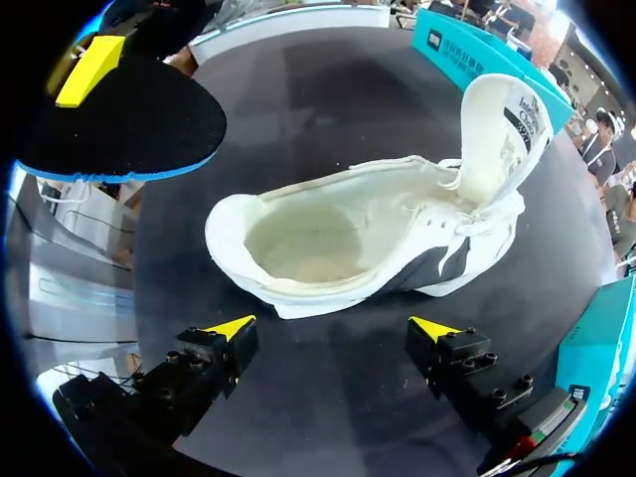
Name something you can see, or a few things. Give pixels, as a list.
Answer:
- insole [119,124]

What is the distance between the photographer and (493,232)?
14.2 cm

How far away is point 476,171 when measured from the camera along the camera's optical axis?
0.104 metres

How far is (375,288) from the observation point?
0.377ft

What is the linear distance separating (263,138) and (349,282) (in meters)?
0.247

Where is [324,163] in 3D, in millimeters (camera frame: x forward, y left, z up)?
(239, 9, 98)

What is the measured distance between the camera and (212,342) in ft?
0.200

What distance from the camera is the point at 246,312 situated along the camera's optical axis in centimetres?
19.6

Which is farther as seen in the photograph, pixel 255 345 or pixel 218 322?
pixel 218 322

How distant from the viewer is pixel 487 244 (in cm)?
14.5

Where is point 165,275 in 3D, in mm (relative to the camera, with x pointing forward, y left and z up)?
(209, 220, -41)

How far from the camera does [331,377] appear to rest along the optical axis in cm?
17.6

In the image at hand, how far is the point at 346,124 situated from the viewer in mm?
256

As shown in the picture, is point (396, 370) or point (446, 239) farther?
point (396, 370)

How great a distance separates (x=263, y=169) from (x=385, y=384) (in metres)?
0.281

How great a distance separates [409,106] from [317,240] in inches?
10.63

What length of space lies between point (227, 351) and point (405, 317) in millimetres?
170

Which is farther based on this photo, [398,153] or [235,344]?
[398,153]
